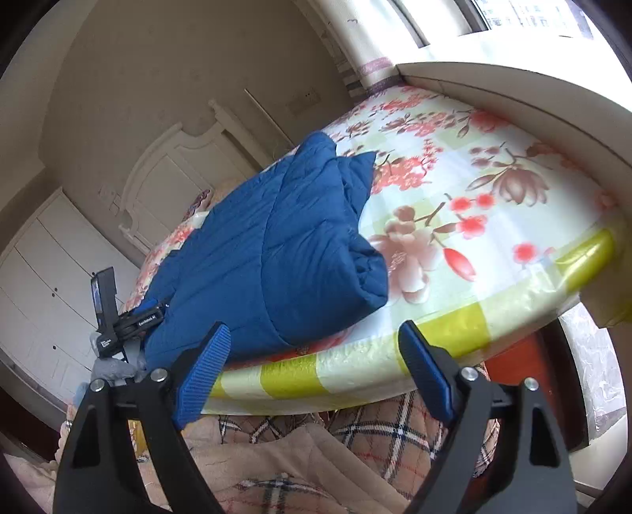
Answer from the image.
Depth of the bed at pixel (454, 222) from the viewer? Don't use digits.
Six inches
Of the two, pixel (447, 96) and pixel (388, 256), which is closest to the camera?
Pixel (388, 256)
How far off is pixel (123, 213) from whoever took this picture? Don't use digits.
Sixty-six inches
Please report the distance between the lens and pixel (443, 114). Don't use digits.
Eleven inches
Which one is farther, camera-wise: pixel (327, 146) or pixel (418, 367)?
Pixel (327, 146)
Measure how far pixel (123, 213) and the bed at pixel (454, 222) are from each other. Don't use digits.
Ninety-five inches
